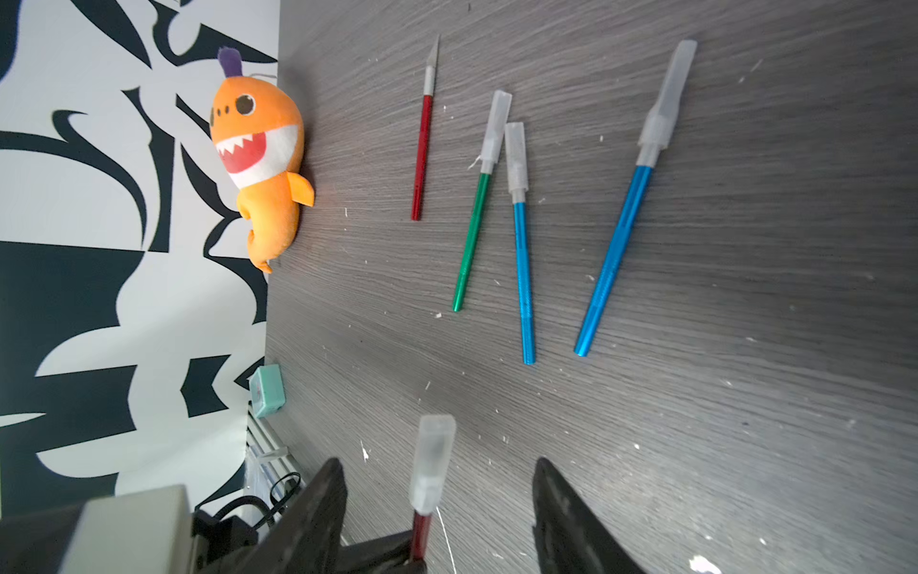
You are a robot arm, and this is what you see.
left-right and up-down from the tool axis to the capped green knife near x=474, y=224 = 0.020 meters to the right, then 0.024 meters up.
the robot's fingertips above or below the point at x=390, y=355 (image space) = Below.
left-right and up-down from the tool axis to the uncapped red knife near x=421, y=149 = 0.021 meters to the left, then 0.066 meters up.
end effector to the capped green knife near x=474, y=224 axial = 0.163 meters.
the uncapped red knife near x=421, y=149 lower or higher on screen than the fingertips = Higher.
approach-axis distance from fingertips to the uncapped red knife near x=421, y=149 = 0.229 meters.
